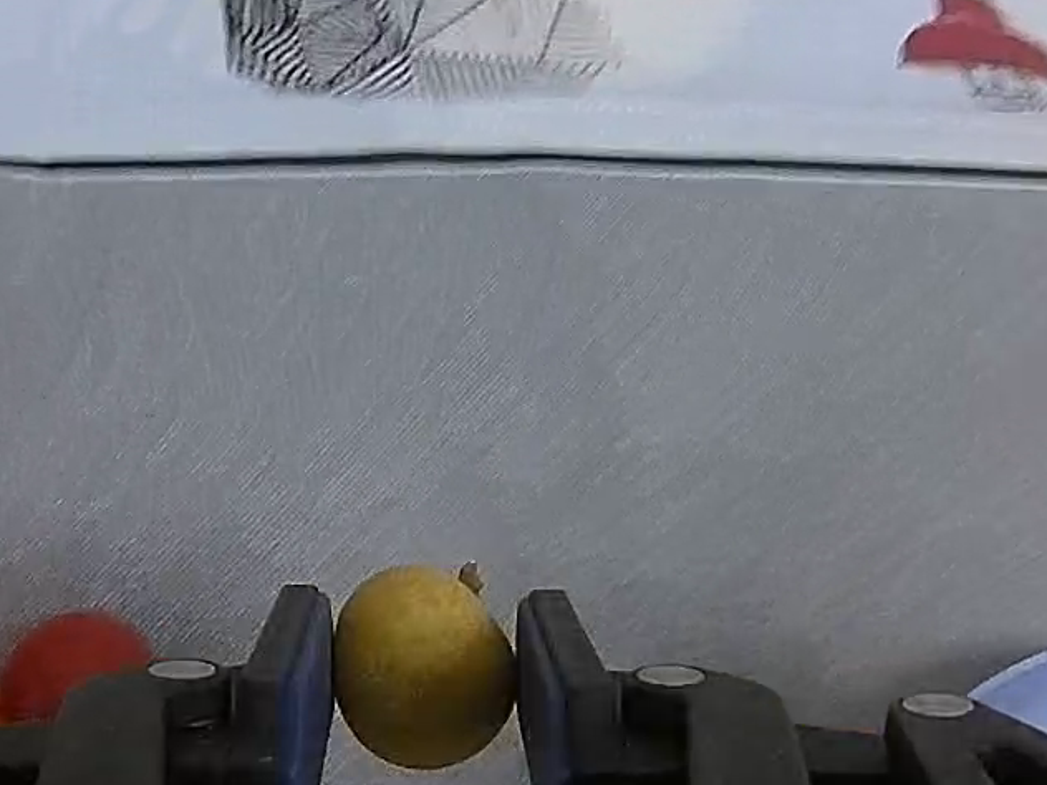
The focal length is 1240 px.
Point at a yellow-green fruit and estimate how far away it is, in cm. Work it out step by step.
Pixel: (423, 659)
Edges: (424, 567), (424, 769)
Span in the image = 769 - 567 = 202 px
Physical span ≈ 2.4 cm
Distance = focal length · physical span / span in the image = 1240 · 2.4 / 202 = 14.7 cm
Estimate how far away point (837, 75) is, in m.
0.397
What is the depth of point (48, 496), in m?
0.267
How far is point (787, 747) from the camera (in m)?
0.090
